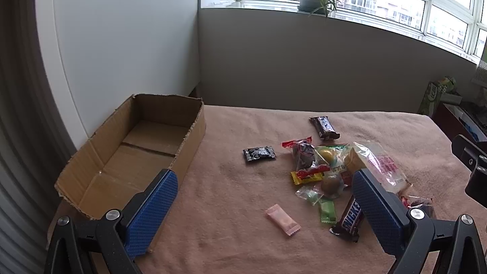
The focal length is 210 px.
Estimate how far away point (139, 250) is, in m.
0.060
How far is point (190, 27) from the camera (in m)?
0.690
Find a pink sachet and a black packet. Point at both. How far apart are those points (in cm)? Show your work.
Pink sachet: at (283, 224), depth ≈ 23.7 cm
Black packet: at (259, 154), depth ≈ 33.1 cm
Difference in the image plane ≈ 8.1 cm
Depth difference = 33.1 - 23.7 = 9.4 cm
Total distance = √(difference in the image plane² + depth difference²) = √(8.1² + 9.4²) = 12.4 cm
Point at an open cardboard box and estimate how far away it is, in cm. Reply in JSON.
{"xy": [135, 152], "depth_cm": 30.8}
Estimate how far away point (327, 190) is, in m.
0.279
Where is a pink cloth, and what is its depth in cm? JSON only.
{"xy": [236, 250], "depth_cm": 20.2}
